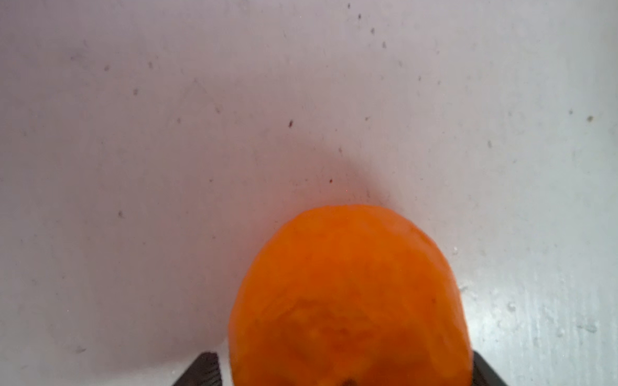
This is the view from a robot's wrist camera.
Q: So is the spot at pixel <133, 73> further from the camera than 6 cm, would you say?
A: yes
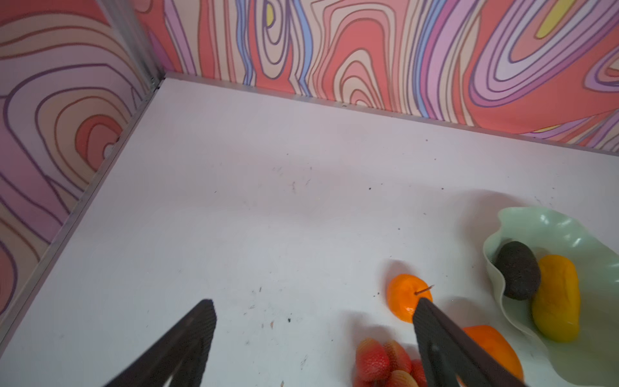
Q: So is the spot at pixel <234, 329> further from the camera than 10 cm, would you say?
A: yes
